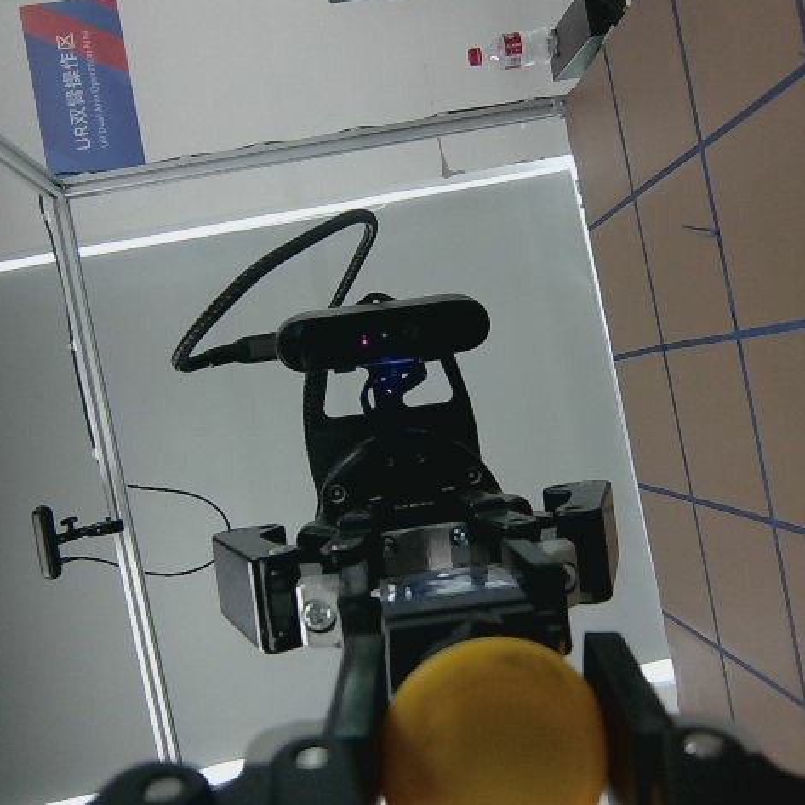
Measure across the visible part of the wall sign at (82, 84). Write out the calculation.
Real span: about 30.2 cm
Edges: (34, 93), (129, 76)
Span in pixels = sqrt((129 - 34)^2 + (93 - 76)^2) = 97 px
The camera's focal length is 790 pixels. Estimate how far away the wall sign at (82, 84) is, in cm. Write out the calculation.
Distance from the camera = focal length * real span / span in pixels = 790 * 30.2 / 97 = 246.0 cm
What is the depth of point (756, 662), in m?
1.114
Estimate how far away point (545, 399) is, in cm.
259.5
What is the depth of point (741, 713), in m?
1.198
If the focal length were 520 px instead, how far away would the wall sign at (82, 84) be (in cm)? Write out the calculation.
Distance from the camera = focal length * real span / span in pixels = 520 * 30.2 / 97 = 161.9 cm
